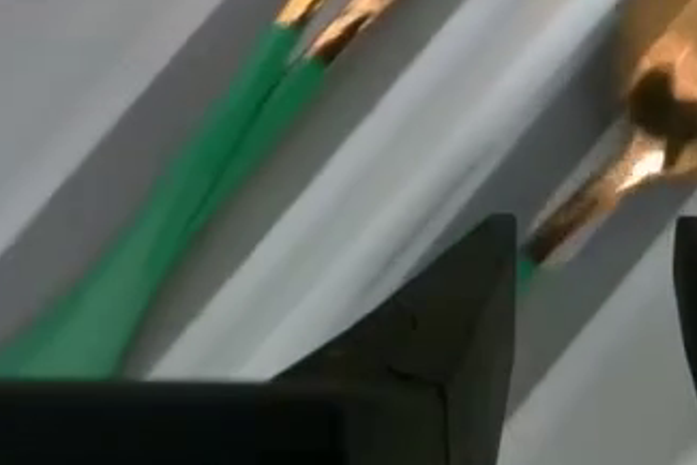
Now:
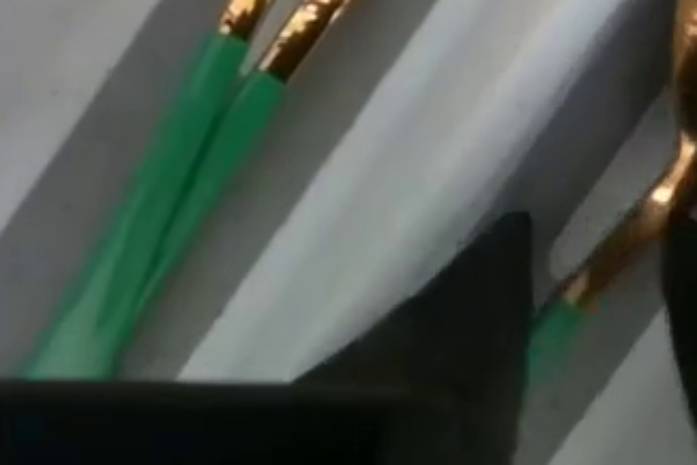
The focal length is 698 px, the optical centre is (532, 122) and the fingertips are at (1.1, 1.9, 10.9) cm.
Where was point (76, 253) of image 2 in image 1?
[119, 215]
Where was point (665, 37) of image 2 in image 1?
[625, 65]
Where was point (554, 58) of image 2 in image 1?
[542, 69]
